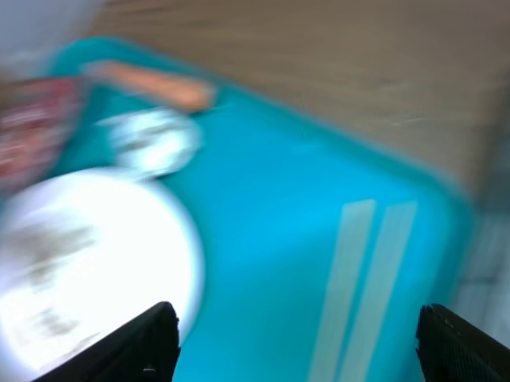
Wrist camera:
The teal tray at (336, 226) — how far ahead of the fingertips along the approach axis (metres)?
0.198 metres
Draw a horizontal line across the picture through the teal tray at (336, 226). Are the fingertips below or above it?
below
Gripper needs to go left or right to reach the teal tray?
right
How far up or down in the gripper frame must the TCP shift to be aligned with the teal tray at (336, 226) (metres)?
0.084 metres down
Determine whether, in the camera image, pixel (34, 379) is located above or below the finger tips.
below
